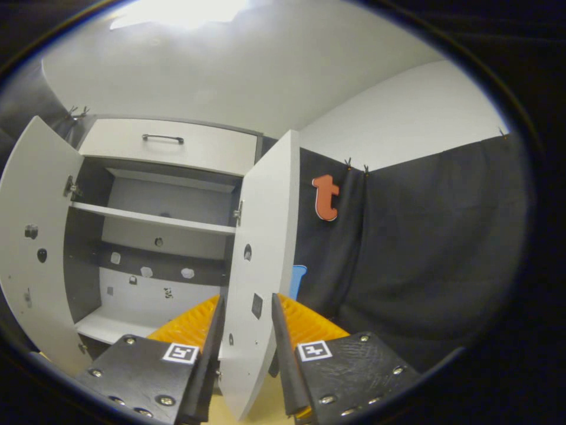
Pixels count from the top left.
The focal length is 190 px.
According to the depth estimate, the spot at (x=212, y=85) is 149.3 cm from the camera.
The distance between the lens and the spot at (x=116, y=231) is 49.7 cm.
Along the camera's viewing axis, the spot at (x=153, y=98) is 143.6 cm out.
